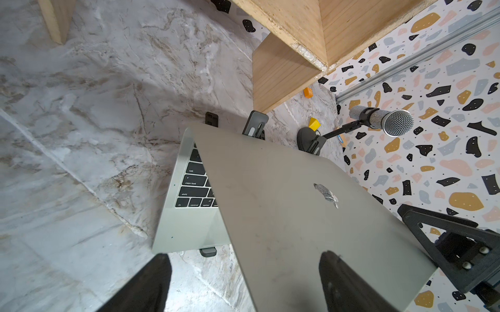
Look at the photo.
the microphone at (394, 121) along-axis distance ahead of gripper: 286 mm.
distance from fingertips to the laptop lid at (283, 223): 49 mm.
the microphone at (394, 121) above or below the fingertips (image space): Above.
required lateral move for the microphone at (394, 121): Right.
